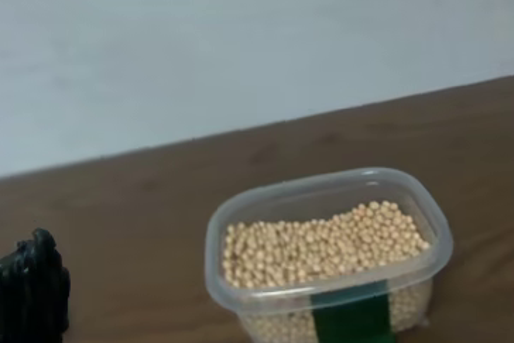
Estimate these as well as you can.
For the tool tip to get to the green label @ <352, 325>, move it 1.7 inches right, 6.7 inches down and 5.3 inches forward.
